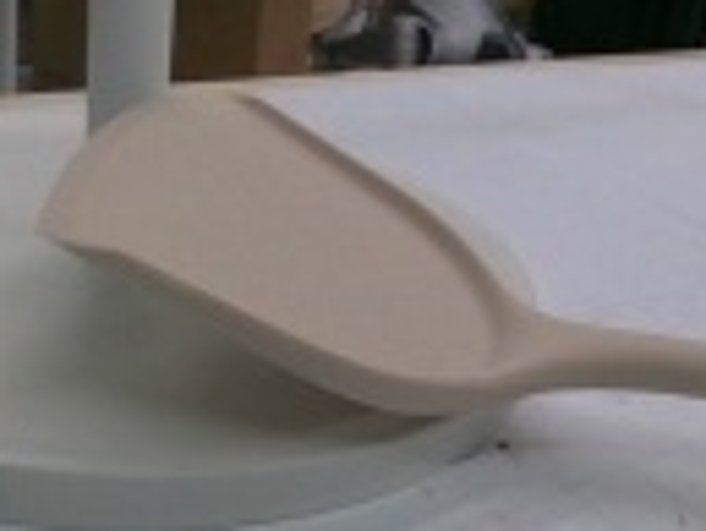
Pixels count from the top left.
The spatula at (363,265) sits 24.9 cm from the camera.
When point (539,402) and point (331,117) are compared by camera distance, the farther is point (331,117).
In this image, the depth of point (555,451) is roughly 25.7 cm.
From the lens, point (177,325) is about 26.5 cm away.
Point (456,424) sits 24.8 cm from the camera.
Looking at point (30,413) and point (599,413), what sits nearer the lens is point (30,413).
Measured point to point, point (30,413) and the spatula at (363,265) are 7.4 cm apart.
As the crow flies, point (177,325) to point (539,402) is 8.5 cm.
